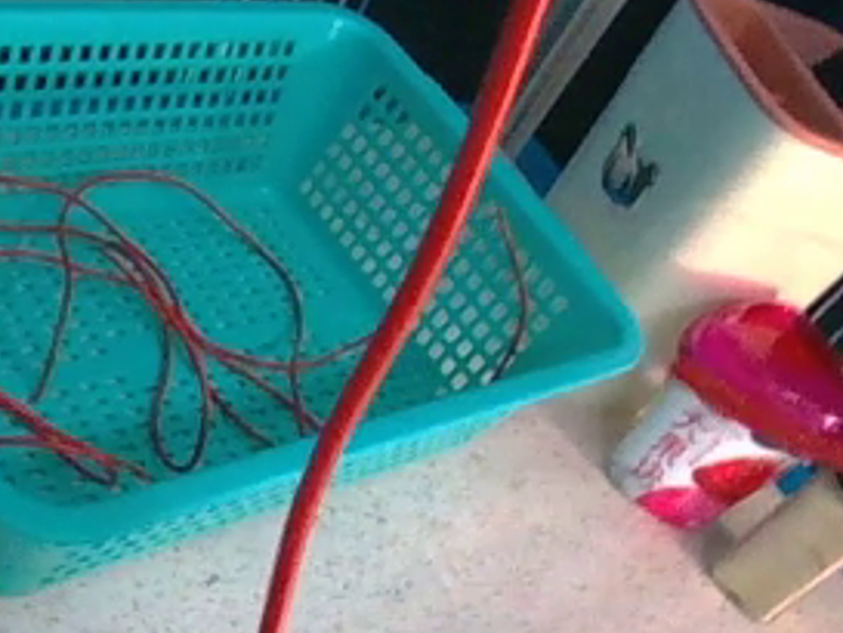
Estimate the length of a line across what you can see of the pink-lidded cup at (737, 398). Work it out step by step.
Physical span ≈ 12.9 cm
Opposite edges: (612, 479), (825, 342)
Span in the image = sqrt((825 - 612)^2 + (479 - 342)^2) = 253 px
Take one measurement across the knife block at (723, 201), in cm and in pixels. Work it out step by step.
Physical span ≈ 15.3 cm
Opposite edges: (622, 86), (810, 299)
Span in the image = sqrt((810 - 622)^2 + (299 - 86)^2) = 284 px
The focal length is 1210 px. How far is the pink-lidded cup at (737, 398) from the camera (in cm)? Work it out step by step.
Depth = focal length * physical span / span in the image = 1210 * 12.9 / 253 = 61.7 cm
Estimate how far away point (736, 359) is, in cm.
58.7
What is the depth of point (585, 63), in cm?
84.7
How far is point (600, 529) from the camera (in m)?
0.637
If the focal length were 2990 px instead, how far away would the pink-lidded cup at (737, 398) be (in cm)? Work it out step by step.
Depth = focal length * physical span / span in the image = 2990 * 12.9 / 253 = 152.5 cm
